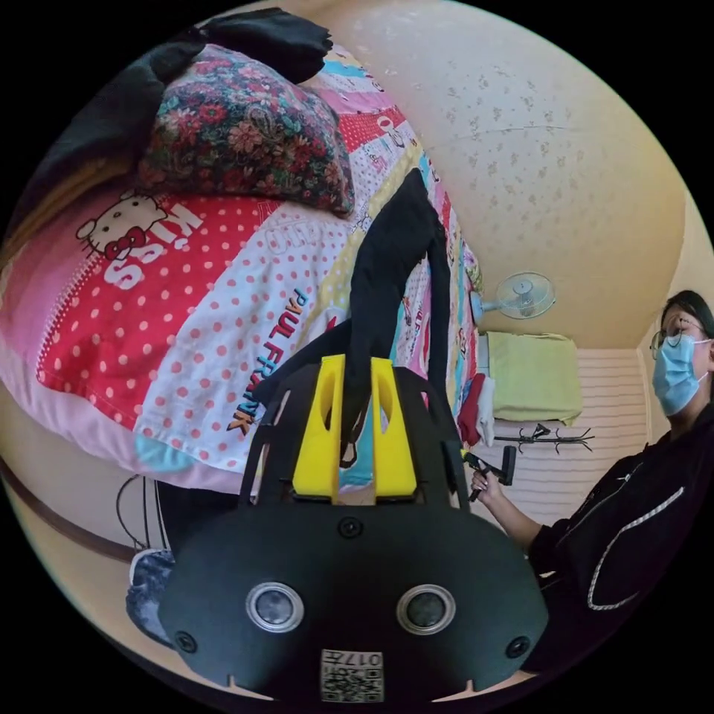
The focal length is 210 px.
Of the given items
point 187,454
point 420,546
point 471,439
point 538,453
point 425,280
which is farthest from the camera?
point 538,453

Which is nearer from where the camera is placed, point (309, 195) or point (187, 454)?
point (187, 454)

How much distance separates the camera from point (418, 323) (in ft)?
1.965

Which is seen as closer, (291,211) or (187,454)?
(187,454)

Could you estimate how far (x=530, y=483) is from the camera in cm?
177.6

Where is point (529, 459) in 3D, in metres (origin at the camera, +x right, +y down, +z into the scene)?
(2.055, 1.146, 1.891)

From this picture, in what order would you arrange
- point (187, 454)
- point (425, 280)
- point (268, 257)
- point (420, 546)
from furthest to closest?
1. point (425, 280)
2. point (268, 257)
3. point (187, 454)
4. point (420, 546)

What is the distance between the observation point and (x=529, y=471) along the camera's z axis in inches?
72.33

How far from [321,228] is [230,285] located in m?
0.182

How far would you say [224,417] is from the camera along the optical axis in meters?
0.175

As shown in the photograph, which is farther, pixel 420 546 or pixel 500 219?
pixel 500 219

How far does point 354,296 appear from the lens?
325mm

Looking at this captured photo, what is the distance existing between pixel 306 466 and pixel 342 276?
1.004 feet

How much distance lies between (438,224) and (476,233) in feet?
2.947

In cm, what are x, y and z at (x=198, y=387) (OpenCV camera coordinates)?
(-14.4, 2.0, 15.4)

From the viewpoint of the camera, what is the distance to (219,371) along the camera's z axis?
0.555 ft

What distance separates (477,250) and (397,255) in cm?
157.2

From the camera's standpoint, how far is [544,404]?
5.818ft

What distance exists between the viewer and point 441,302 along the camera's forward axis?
2.372 ft

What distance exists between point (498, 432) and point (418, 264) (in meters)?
2.490

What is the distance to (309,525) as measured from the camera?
4.6 centimetres

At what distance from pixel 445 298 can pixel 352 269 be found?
55.6cm

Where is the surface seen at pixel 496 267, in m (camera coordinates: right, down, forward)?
(1.257, -0.890, 1.568)
